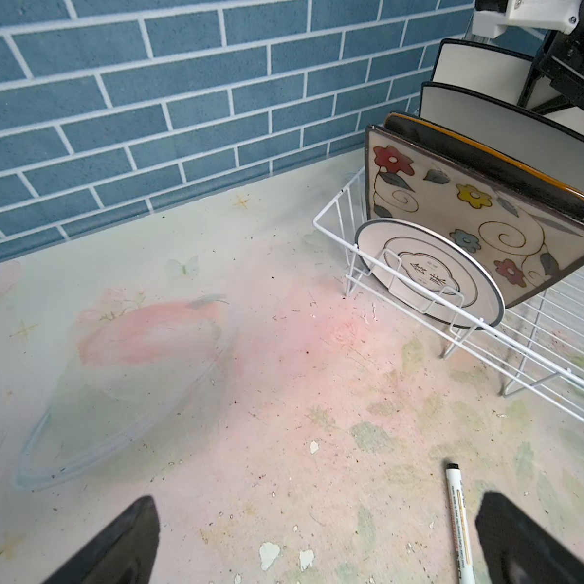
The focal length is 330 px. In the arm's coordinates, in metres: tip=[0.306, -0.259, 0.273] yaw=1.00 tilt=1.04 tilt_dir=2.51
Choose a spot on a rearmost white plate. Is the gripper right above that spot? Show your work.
Rearmost white plate: pixel (484, 66)
Where the gripper would land: (284, 535)
Gap right in the picture ~ 0.181 m
Gap up in the picture ~ 0.375 m
Picture right, in the arm's axes = (cos(yaw), sin(yaw)) = (cos(1.00), sin(1.00)) = (0.540, 0.841)
Picture up, in the arm's axes = (-sin(yaw), cos(yaw)) = (-0.841, 0.540)
Move = gap right * picture right + gap up * picture up = 0.181 * (0.540, 0.841) + 0.375 * (-0.841, 0.540) = (-0.218, 0.355) m
New position = tip + move = (0.306, -0.259) + (-0.218, 0.355) = (0.088, 0.096) m
Length of the move = sqrt((-0.218)**2 + 0.355**2) = 0.417 m
Lined up (within 0.02 m)? 0.417 >= 0.02, so no
